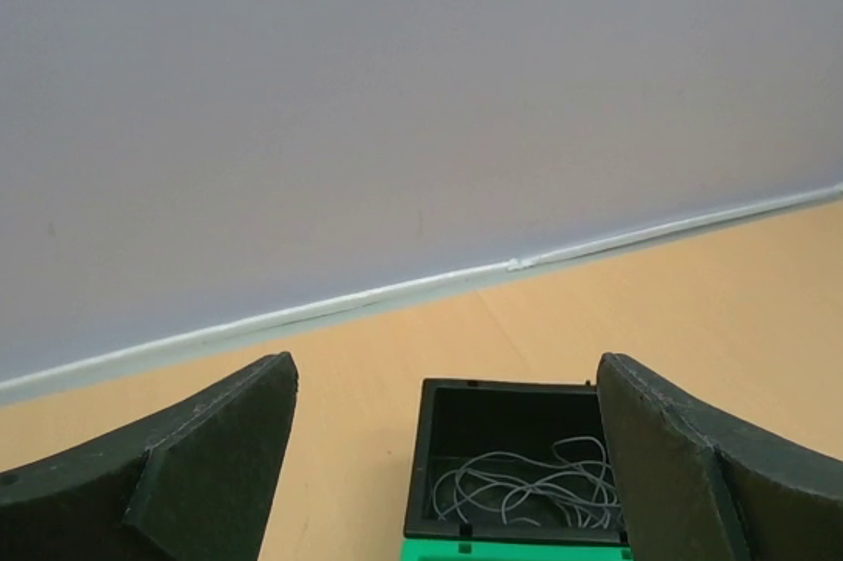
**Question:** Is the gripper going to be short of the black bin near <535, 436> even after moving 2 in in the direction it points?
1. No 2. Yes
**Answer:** 2

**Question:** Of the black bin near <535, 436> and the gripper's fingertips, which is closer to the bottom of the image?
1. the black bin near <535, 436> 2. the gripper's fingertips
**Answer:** 1

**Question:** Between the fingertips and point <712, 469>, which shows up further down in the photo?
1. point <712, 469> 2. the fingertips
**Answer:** 1

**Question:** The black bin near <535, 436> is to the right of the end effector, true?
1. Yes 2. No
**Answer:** 1

